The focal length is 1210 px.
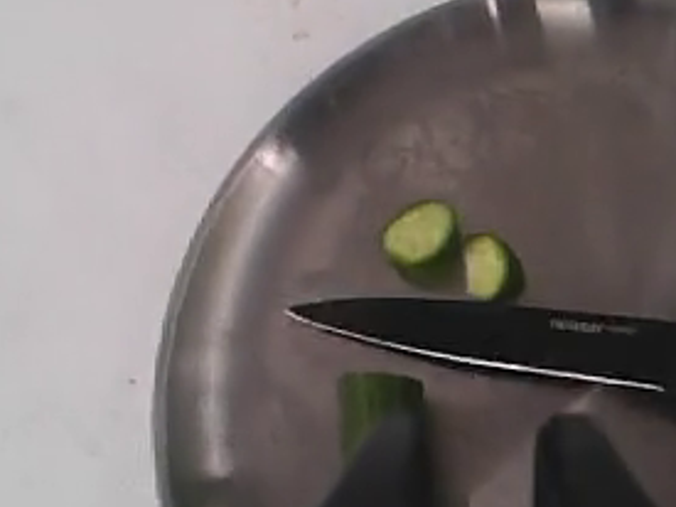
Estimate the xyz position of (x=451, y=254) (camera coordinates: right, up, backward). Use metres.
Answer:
(0.034, 0.000, -0.361)

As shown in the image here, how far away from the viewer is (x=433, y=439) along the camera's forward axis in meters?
0.343

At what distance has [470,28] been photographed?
15.25 inches

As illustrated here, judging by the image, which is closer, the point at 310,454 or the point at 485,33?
the point at 310,454

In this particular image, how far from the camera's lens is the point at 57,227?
0.397 metres

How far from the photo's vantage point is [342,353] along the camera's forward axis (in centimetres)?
35.9

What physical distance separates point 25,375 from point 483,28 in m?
0.176

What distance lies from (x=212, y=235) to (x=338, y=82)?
6.3 cm

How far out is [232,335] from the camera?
363 millimetres

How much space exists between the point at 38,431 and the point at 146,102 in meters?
0.114

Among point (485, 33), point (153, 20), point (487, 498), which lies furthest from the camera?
point (153, 20)

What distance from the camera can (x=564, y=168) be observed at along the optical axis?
37.2 cm

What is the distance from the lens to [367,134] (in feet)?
1.262

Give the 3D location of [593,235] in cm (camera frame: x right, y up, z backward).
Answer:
(7.7, 0.5, -36.1)

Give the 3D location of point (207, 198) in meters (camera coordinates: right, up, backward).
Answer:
(-0.041, 0.018, -0.391)

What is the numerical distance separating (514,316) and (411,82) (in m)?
0.088

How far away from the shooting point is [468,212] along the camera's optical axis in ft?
1.218

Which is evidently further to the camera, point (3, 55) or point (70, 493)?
point (3, 55)

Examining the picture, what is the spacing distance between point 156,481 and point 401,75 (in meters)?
0.145

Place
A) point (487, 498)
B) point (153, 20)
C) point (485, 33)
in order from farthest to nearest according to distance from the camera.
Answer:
point (153, 20) → point (485, 33) → point (487, 498)

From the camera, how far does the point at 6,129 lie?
16.43 inches

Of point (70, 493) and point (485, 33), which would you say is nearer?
point (70, 493)

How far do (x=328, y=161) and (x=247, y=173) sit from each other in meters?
0.026
